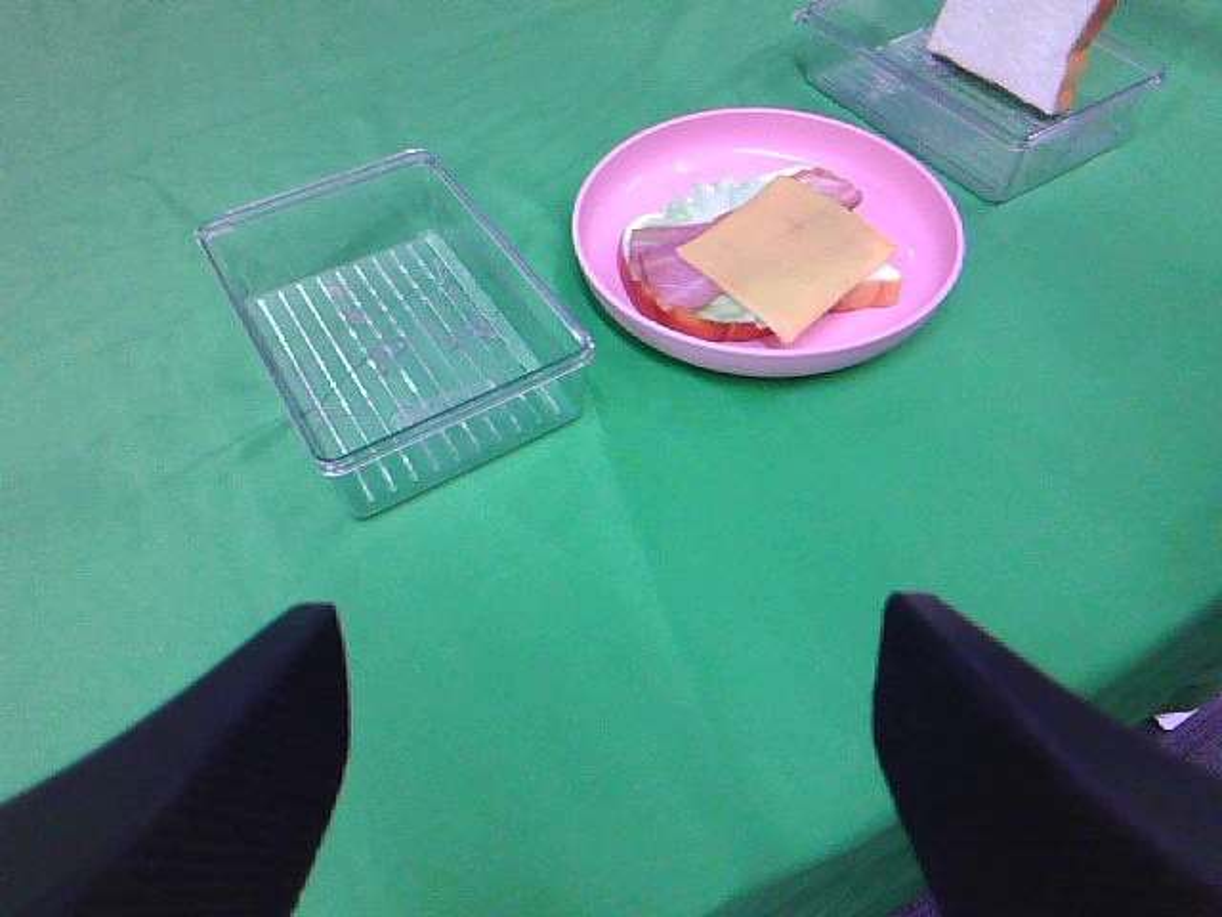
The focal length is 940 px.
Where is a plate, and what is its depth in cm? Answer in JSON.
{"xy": [652, 170], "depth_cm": 57.3}
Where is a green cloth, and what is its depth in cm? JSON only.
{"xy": [613, 635], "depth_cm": 39.2}
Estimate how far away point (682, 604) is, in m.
0.40
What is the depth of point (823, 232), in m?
0.51
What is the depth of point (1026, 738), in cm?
8.4
